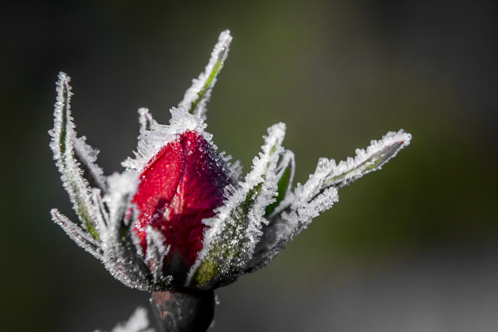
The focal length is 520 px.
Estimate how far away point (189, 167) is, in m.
0.07
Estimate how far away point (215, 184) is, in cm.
6.9
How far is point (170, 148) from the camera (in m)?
0.07
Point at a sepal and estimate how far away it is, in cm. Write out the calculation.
Pixel: (238, 219)
Endpoints: (204, 288), (285, 125)
Apparent size = sqrt((285 - 204)^2 + (288 - 125)^2) = 182 px
Real size ≈ 2.3 cm
Distance from the camera = focal length * real size / apparent size = 520 * 2.3 / 182 = 6.6 cm
